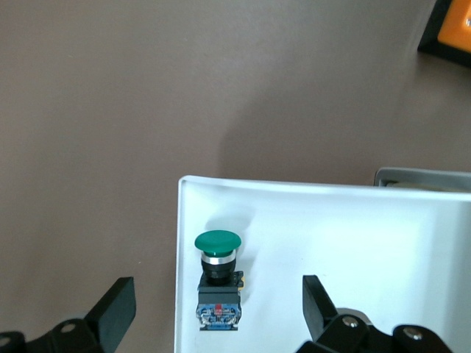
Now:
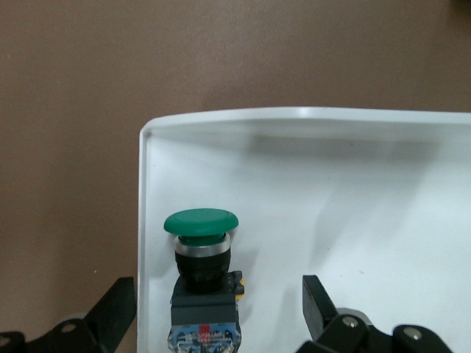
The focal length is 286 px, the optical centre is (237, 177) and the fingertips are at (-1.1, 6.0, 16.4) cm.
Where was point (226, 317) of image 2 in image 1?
[231, 300]
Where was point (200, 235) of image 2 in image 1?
[217, 252]
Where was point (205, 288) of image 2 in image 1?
[219, 282]
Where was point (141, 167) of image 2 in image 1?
[179, 200]
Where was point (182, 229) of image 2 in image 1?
[206, 246]
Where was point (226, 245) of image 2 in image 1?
[233, 256]
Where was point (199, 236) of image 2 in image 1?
[216, 252]
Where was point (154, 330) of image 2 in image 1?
[186, 306]
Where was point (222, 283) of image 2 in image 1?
[230, 279]
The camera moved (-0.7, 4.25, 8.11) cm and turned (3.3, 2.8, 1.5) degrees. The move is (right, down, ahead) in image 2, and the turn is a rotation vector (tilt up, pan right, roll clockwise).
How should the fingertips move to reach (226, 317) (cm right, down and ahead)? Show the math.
In image 1: (231, 300)
Lens distortion: small
Corrected for the turn = (231, 300) rotated by (-3.3, -2.8, -1.5) degrees = (220, 321)
Shift in x = 220 − 226 = -6 px, too small to triangulate
Depth by eye ≈ 14.4 cm
Right of the camera = (x − centre x) × depth ÷ focal length = (226 − 237) × 14.4 ÷ 286 = -0.6 cm
Down from the camera = (y − centre y) × depth ÷ focal length = (317 − 177) × 14.4 ÷ 286 = 7.0 cm
From the fingertips = (right, down, depth) − fingertips = (-0.6, 7.0, 14.4) − (-1.1, 6.0, 16.4) = (0.5, 1.0, -2.0) cm
Would the fingertips close on that exact spot? yes
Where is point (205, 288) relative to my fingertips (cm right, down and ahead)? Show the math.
In image 1: (219, 282)
Lens distortion: small, but the shift is too small to rely on once the turn is undone
Depth by eye ≈ 14.6 cm
Right of the camera = (x − centre x) × depth ÷ focal length = (205 − 237) × 14.6 ÷ 286 = -1.6 cm
Down from the camera = (y − centre y) × depth ÷ focal length = (288 − 177) × 14.6 ÷ 286 = 5.7 cm
From the fingertips = (right, down, depth) − fingertips = (-1.6, 5.7, 14.6) − (-1.1, 6.0, 16.4) = (-0.5, -0.3, -1.8) cm
Would the fingertips close on that exact spot? yes
